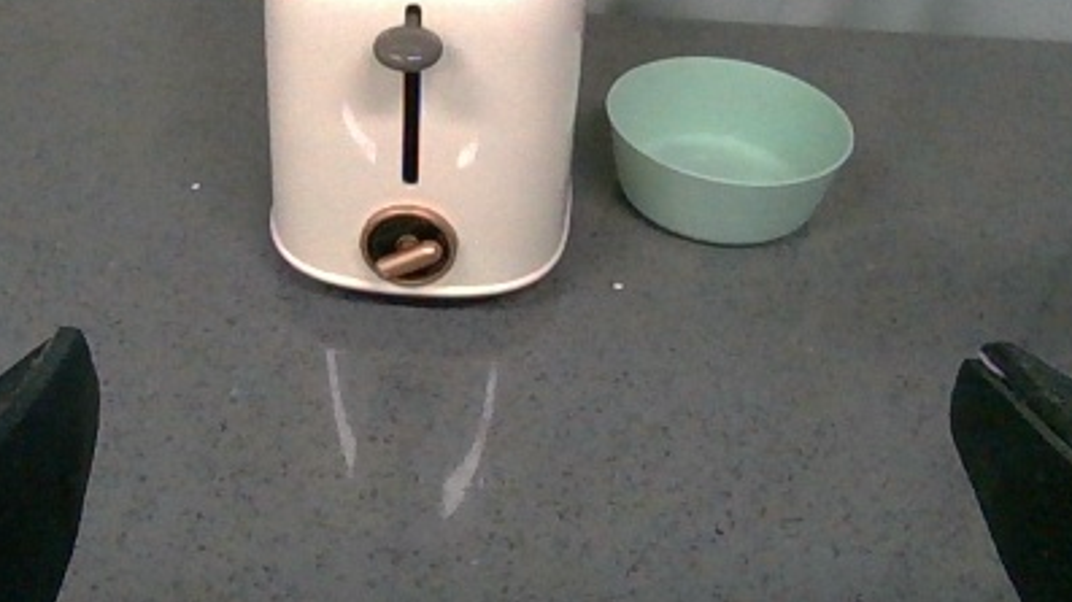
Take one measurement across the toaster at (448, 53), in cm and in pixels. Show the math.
Real span ≈ 11.9 cm
Edge pixels: (268, 53), (579, 53)
Span in pixels = 579 - 268 = 311 px
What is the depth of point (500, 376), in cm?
43.5
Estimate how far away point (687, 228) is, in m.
0.507
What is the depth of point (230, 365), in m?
0.437
